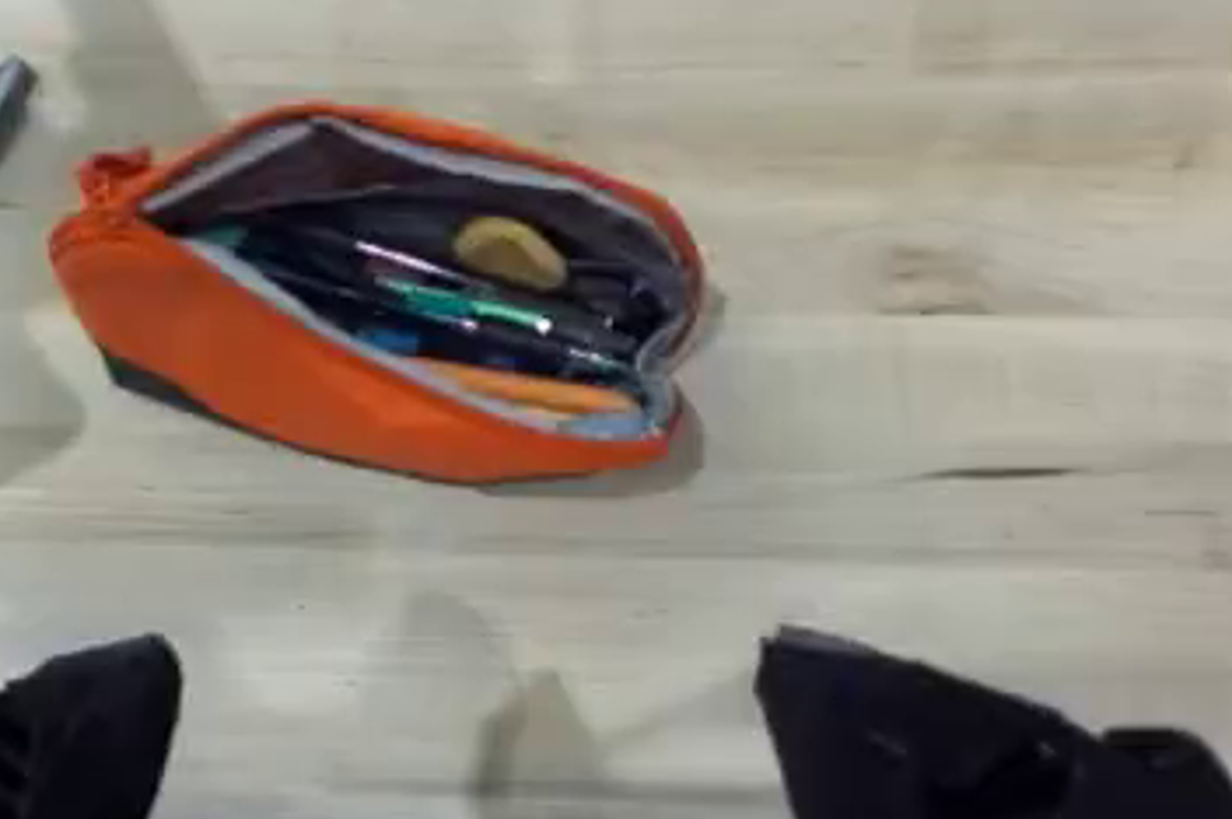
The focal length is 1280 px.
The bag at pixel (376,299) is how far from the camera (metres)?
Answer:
0.454 m
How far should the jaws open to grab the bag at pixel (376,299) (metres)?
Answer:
0.116 m
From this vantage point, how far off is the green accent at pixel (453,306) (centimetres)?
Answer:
44.9 cm
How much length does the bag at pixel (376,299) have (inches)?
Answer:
8.4 in
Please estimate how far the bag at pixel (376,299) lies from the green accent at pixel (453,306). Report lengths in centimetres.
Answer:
2.8 cm
